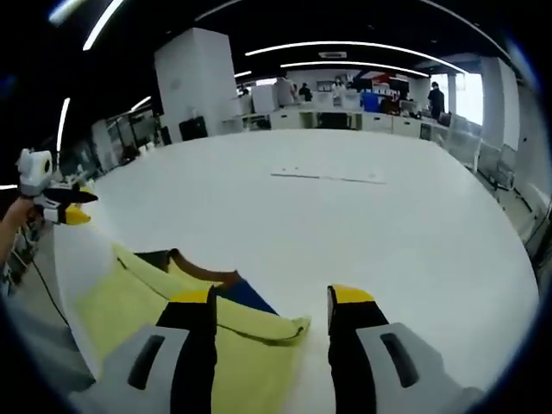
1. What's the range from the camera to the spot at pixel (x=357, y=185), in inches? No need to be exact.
15
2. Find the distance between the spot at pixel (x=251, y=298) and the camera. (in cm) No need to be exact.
19
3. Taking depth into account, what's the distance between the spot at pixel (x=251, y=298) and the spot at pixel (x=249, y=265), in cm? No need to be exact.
5
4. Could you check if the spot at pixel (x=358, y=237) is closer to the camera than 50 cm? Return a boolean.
true
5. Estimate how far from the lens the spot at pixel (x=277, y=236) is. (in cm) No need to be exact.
28
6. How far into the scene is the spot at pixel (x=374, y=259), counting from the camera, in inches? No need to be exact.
8
